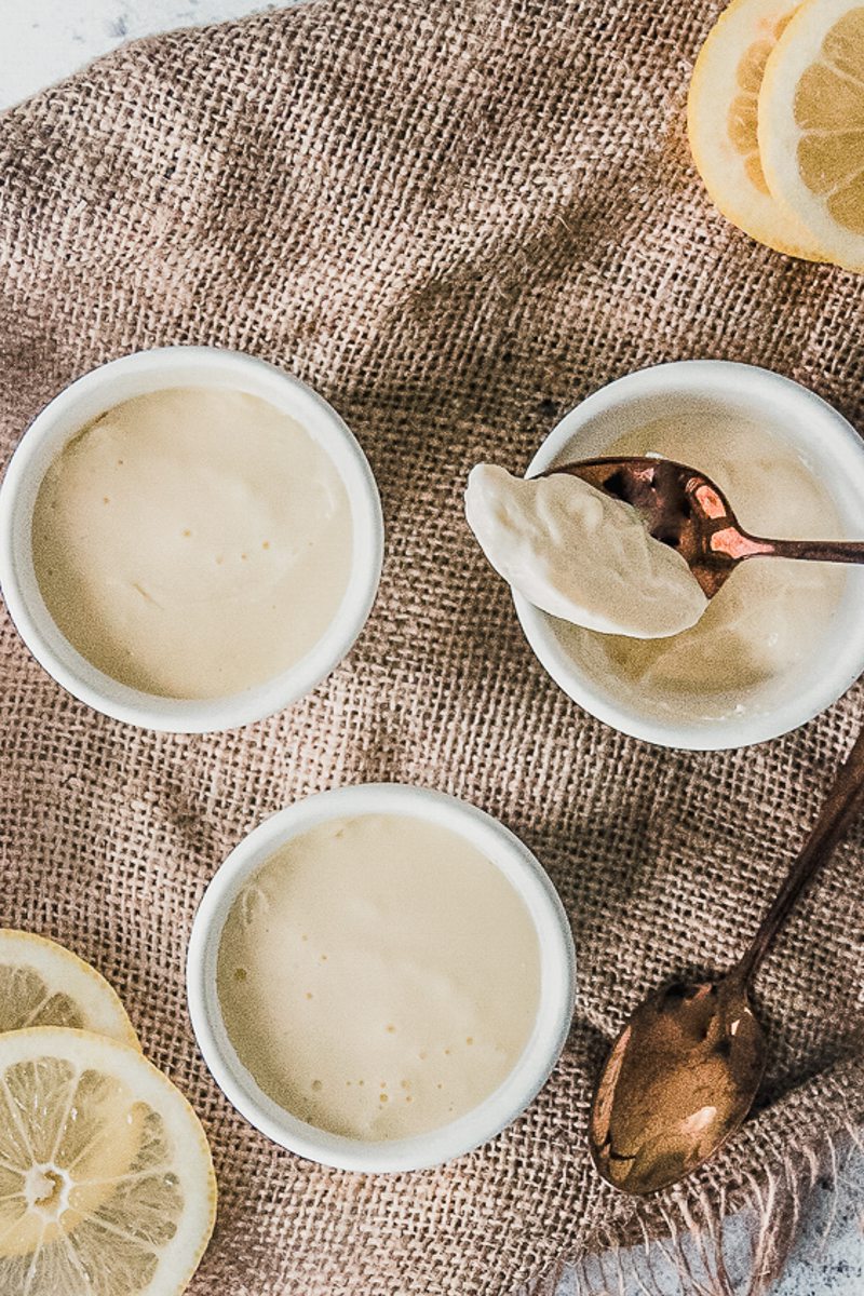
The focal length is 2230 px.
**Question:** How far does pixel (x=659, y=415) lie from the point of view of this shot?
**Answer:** 44.8 centimeters.

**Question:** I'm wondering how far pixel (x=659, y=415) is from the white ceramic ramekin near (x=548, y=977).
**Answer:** 11.4 centimeters.

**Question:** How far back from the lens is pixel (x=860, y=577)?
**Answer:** 44.1 centimeters.

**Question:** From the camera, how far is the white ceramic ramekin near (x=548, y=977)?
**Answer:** 44.3 centimeters.

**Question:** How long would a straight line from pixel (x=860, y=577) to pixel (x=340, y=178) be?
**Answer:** 13.5 centimeters.

